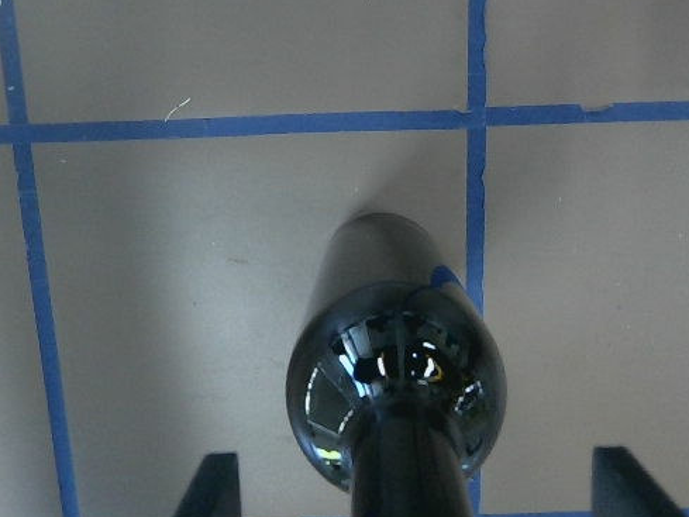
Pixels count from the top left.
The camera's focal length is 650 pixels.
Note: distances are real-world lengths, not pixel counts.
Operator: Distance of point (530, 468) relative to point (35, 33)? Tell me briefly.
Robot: Estimated: 14.3 inches.
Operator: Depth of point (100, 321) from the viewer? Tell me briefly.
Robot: About 14.7 inches from the camera.
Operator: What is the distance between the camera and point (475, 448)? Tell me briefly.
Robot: About 7.8 inches.
